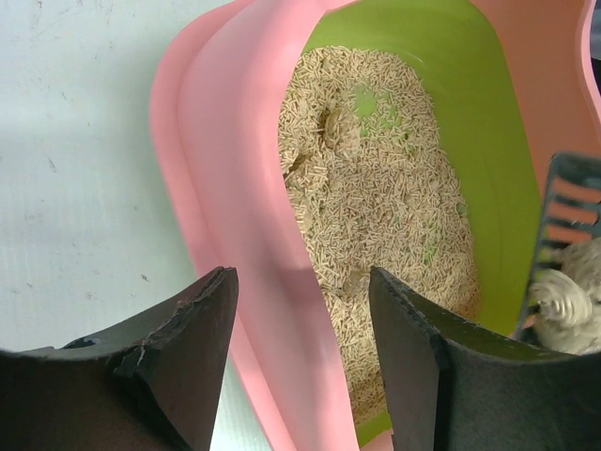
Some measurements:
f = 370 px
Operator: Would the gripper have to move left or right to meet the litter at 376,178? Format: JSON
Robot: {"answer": "right"}
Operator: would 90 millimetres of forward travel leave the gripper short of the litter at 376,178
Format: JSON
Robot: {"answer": true}
